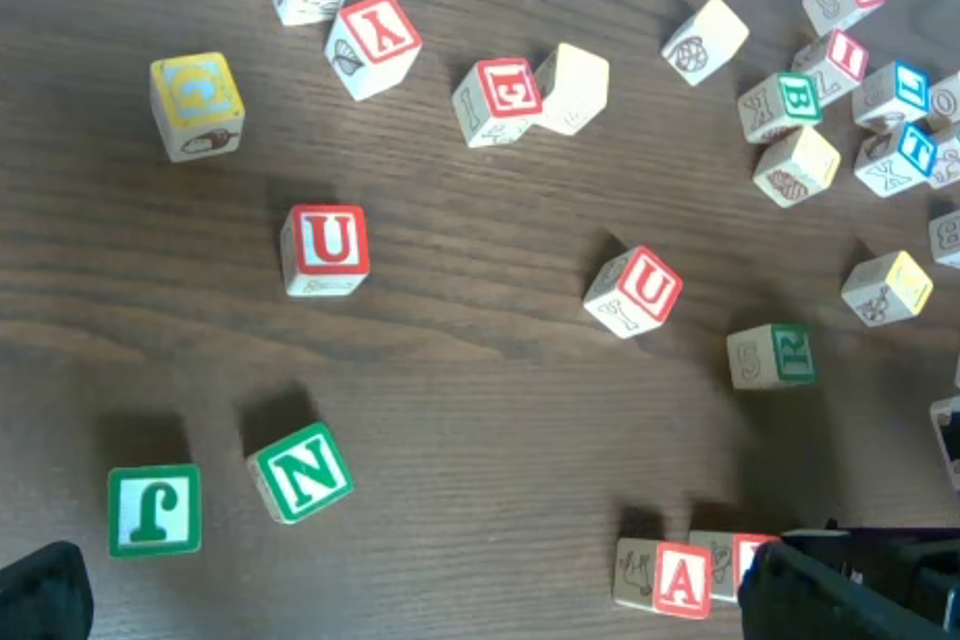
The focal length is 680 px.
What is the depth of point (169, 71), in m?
0.268
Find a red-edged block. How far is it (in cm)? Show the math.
Position in the image: (684, 562)
Edges: (680, 615), (685, 545)
Size in the image = sqrt((685 - 680)**2 + (615 - 545)**2) = 70 px
Physical size ~ 3.0 cm
Distance = focal length * physical size / size in the image = 680 * 3.0 / 70 = 29.1 cm
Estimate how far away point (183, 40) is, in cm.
30.6
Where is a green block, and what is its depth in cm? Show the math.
Position in the image: (302, 470)
Edges: (263, 493), (339, 455)
Size in the image = sqrt((339 - 263)**2 + (493 - 455)**2) = 85 px
Physical size ~ 3.1 cm
Distance = focal length * physical size / size in the image = 680 * 3.1 / 85 = 24.8 cm
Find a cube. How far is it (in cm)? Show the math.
Position in the image: (194, 92)
Edges: (188, 57), (206, 157)
Size in the image = sqrt((206 - 188)**2 + (157 - 57)**2) = 102 px
Physical size ~ 4.0 cm
Distance = focal length * physical size / size in the image = 680 * 4.0 / 102 = 26.7 cm
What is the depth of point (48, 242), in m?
0.268
